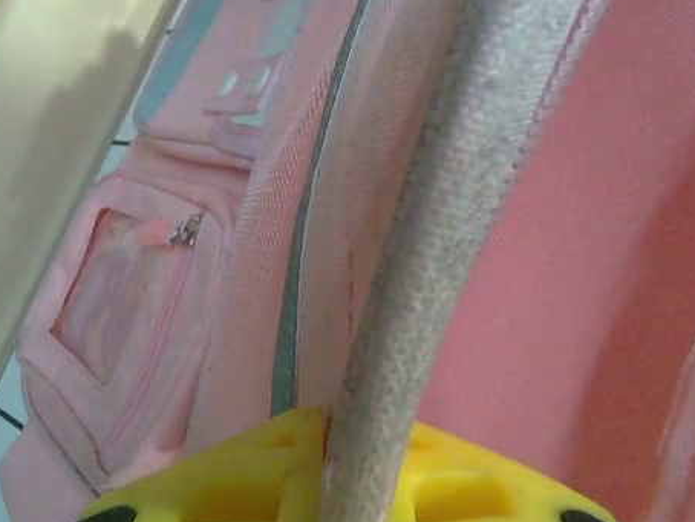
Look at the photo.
(1) what depth is pixel <77, 72> at
Use centimeters. No need to be exact. Say it as you would aloud.
Solution: Forty-five centimetres.
(2) what depth is pixel <178, 166> at
Use centimeters. No need to be exact. Say it as you would aloud.
Solution: Twenty-six centimetres.
(3) Depth difference? pixel <178, 169> vs. pixel <521, 352>. Use centimeters. No need to be exact. Say it as you would aloud.
Solution: Ten centimetres.
(4) I want to know how far pixel <479, 521> is from the camera. Use centimeters. No need to be exact. Say it as you would aloud.
Solution: Six centimetres.
(5) Work out how far pixel <138, 253> is from the camera's viewpoint. Use centimeters. No need to be exact. Say it as you would aloud.
Solution: Twenty-six centimetres.
(6) Give the depth of pixel <530, 417> relative to the camera. Use centimeters. No need to be exact. Say it as you would aloud.
Solution: Sixteen centimetres.
